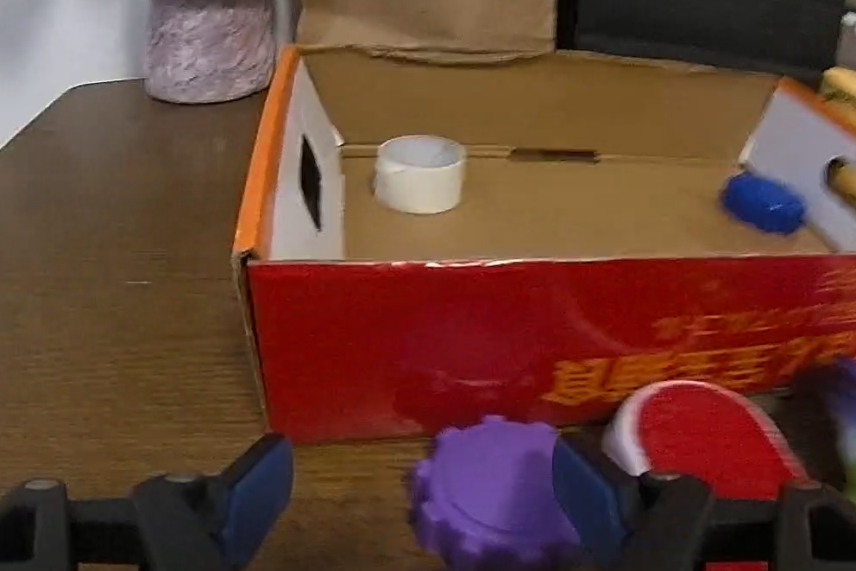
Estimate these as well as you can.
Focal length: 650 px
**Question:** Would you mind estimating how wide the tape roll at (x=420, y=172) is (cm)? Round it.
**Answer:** Approximately 4cm.

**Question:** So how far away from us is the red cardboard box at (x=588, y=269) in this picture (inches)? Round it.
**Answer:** Approximately 7in.

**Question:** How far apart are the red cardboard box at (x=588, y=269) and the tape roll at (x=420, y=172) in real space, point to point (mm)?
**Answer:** Approximately 159mm.

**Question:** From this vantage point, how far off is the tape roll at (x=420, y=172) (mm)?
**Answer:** Approximately 311mm.

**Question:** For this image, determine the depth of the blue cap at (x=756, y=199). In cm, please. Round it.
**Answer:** Approximately 34cm.

